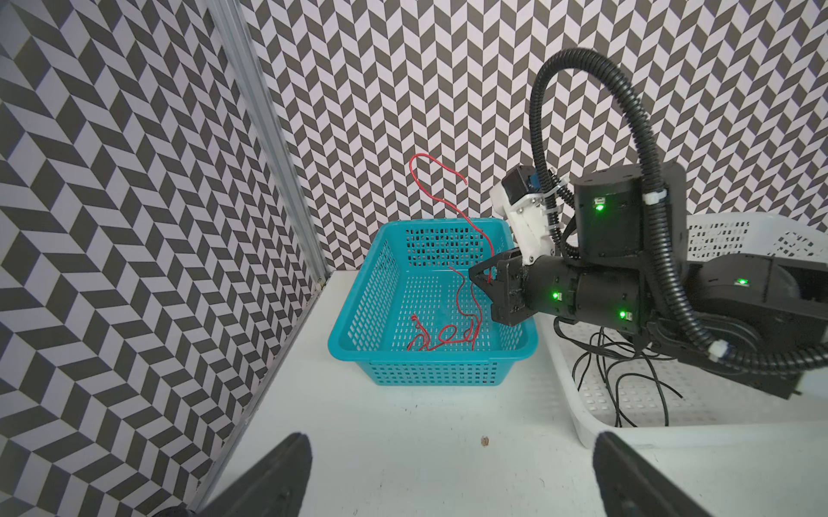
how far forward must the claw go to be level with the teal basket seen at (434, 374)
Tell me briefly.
About 243 mm along the axis.

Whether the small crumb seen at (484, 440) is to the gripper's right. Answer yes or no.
Yes.

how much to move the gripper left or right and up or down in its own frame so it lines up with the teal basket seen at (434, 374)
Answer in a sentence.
Shift 8 mm to the left and 202 mm down.

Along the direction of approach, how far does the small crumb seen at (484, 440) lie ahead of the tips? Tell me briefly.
184 mm forward.

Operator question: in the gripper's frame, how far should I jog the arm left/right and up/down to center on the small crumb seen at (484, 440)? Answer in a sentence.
The in-plane displacement from the gripper axis to the small crumb seen at (484, 440) amounts to 55 mm to the right and 251 mm down.

